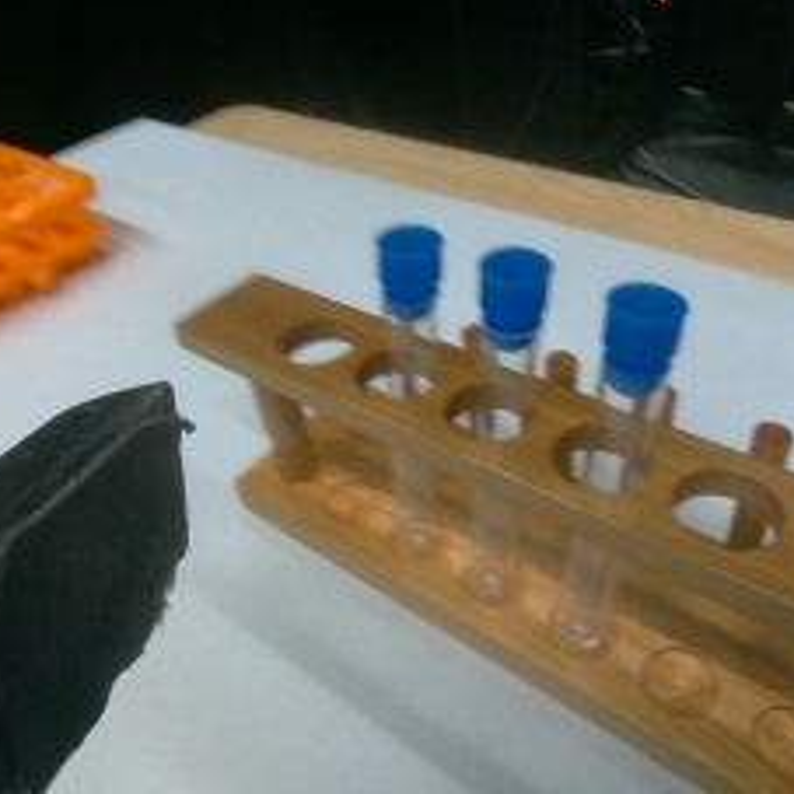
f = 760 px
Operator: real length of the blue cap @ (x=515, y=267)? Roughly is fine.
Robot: Approximately 0.02 m.
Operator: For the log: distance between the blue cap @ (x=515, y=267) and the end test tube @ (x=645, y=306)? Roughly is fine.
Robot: Approximately 0.03 m.
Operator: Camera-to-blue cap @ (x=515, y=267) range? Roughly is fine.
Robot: Approximately 0.16 m.
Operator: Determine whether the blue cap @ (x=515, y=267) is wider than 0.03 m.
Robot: Nope.
